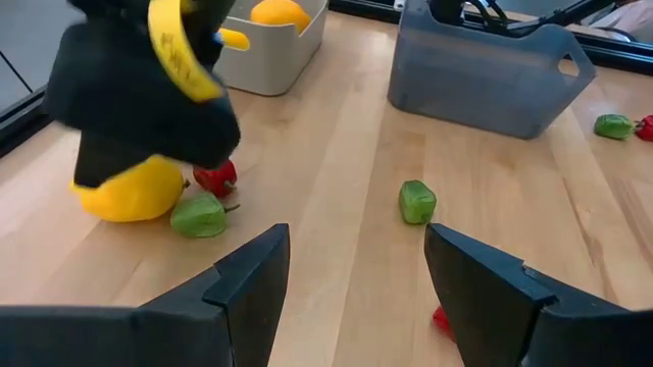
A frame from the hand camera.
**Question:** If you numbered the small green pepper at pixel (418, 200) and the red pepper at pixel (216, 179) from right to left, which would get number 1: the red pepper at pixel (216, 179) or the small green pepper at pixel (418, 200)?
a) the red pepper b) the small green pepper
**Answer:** b

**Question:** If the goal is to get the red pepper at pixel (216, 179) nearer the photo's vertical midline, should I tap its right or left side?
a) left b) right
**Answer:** a

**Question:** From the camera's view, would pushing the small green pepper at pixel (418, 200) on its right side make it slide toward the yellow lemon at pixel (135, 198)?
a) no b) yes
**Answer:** b

